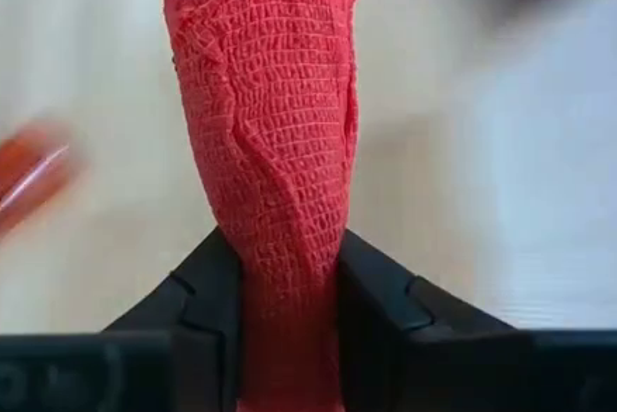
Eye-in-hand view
From the end effector fingertips to the red bandage roll at pixel (274,283) it is thirty-one millimetres.
